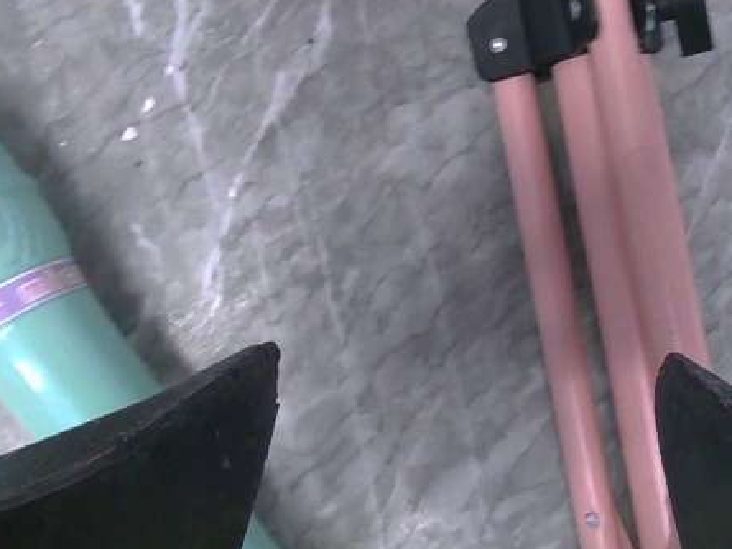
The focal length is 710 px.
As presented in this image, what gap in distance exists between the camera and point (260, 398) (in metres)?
0.143

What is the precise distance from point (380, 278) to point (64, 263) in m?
0.091

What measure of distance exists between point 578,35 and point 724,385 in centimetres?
11.4

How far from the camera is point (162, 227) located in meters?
0.238

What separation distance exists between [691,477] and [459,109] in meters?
0.156

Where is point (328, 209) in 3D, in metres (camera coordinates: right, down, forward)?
(-0.011, -0.021, 0.238)

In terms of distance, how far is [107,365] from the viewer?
0.210 meters

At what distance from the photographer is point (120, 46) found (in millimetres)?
238

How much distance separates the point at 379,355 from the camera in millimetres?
238

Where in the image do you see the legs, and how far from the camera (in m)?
[606, 290], 0.203 m

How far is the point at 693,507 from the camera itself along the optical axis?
0.364ft

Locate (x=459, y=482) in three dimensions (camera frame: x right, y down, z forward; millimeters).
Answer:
(32, 70, 238)

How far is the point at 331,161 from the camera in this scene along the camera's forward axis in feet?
0.780

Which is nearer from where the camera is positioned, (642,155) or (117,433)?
(117,433)

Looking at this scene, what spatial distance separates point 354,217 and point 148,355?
0.078 m

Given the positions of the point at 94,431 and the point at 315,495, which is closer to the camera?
the point at 94,431

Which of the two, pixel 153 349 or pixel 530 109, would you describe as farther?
pixel 153 349

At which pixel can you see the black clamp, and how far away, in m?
(569, 12), 0.187 m

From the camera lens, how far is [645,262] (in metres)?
0.190
